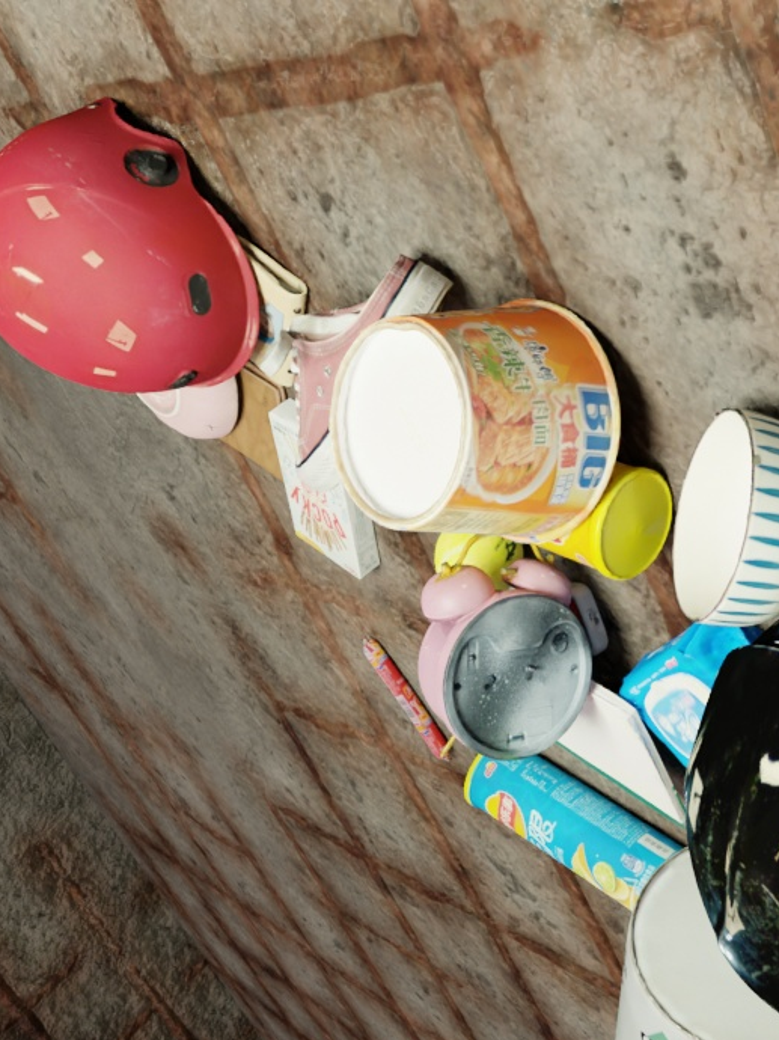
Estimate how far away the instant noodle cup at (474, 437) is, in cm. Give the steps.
Edge pixels: (329, 422), (620, 420)
True size ≈ 17.1 cm
Apparent size = √((620 - 329)² + (422 - 420)²) = 291 px
Focal length ≈ 1380 px
Distance = focal length × true size / apparent size = 1380 × 17.1 / 291 = 81.1 cm
